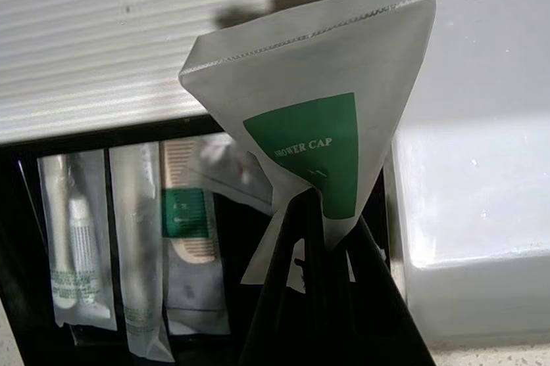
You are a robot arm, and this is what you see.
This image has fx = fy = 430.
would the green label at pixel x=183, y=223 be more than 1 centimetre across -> yes
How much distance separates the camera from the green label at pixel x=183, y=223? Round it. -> roughly 9 inches
